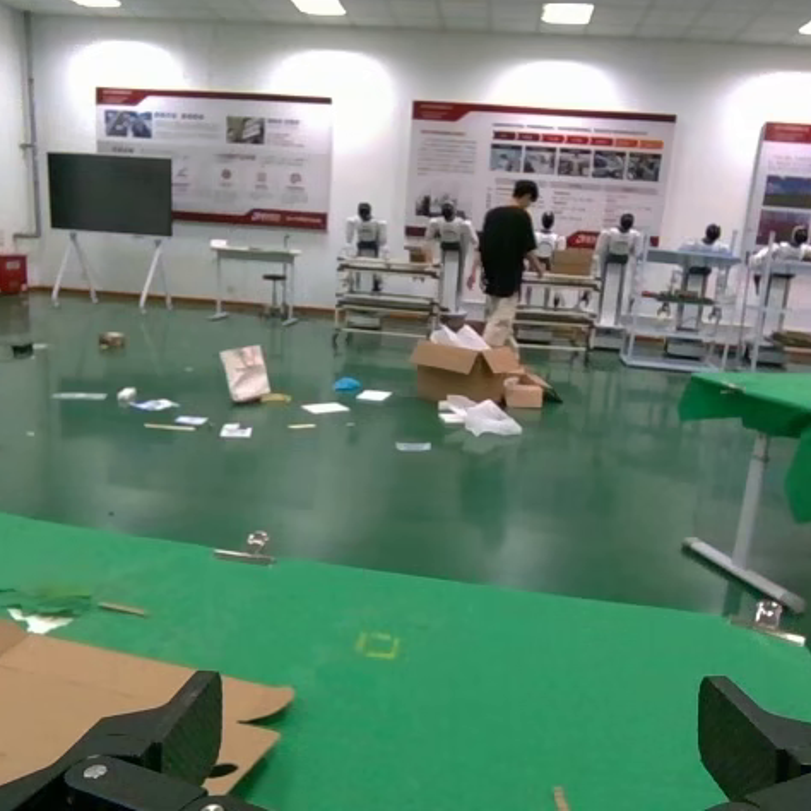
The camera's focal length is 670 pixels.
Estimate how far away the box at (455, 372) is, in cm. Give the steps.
True span ~ 57.6 cm
Opposite edges: (417, 369), (505, 377)
Span in the image = sqrt((505 - 417)**2 + (377 - 369)**2) = 88 px
Depth = focal length * true span / span in the image = 670 * 57.6 / 88 = 438.5 cm
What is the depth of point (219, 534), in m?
2.50
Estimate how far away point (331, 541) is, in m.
2.52
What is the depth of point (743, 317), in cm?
537.4
